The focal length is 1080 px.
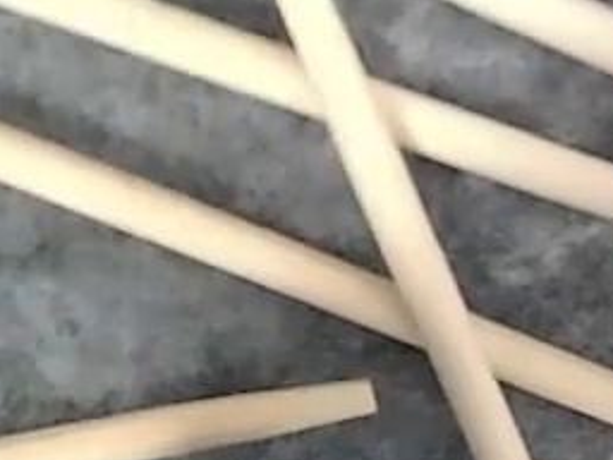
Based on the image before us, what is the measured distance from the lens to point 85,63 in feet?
0.36

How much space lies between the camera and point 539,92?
0.382 feet

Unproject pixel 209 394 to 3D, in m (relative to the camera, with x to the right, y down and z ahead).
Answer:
(-0.011, 0.018, 0.118)

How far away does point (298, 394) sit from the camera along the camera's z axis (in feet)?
0.38

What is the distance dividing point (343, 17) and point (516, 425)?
0.159 ft

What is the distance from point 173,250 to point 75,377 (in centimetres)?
1.8

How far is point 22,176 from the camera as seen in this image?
0.11 meters

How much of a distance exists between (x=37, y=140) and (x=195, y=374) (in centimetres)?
3.0

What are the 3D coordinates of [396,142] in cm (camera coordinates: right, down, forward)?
(0.9, -0.9, 11.3)

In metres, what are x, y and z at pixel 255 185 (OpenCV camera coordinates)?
(-0.005, -0.005, 0.115)

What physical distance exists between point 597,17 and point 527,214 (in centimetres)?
2.1

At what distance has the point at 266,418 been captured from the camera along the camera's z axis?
0.12 m

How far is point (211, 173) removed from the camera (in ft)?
0.38

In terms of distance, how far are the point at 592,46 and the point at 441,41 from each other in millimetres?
15

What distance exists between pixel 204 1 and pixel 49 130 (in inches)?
0.81

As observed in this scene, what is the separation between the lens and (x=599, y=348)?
0.12m

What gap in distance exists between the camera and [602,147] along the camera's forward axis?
11.8 cm

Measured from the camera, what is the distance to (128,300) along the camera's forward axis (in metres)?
0.12
